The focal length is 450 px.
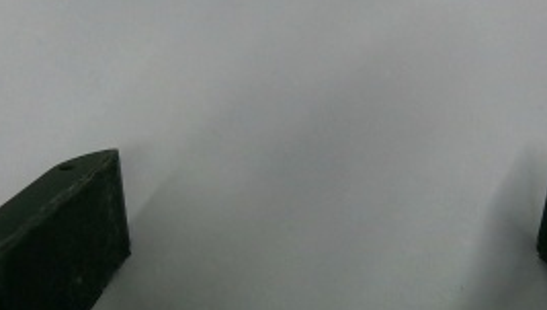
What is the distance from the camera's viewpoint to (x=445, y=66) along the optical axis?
11.3cm

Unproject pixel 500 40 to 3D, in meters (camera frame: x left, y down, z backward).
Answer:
(-0.061, -0.031, -0.115)

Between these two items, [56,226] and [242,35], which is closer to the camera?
[56,226]

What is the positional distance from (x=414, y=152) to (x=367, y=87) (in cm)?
2.0

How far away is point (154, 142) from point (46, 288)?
51 millimetres

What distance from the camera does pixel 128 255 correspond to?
9.8cm

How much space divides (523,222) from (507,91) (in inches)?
1.32

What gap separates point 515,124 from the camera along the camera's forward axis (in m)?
0.106

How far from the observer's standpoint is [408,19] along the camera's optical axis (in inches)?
4.64

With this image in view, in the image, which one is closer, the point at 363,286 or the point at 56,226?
the point at 56,226

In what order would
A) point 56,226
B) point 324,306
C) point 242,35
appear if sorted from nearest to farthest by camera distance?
point 56,226
point 324,306
point 242,35

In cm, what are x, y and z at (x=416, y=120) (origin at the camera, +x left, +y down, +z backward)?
(-3.5, -0.9, -10.8)

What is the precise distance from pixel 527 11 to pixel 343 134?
0.211ft

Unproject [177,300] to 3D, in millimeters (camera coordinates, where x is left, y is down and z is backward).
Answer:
(20, 31, -96)

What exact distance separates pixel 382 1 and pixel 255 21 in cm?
3.6

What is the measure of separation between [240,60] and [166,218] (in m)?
0.044

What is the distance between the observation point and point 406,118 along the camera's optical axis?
0.108m

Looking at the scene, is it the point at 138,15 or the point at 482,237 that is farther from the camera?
the point at 138,15

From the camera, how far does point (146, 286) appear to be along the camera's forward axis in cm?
9.7

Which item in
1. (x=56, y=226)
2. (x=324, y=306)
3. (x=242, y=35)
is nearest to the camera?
(x=56, y=226)

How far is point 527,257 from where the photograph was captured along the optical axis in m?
0.095

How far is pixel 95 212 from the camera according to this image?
0.075m

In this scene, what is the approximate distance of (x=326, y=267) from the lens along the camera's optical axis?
0.097m
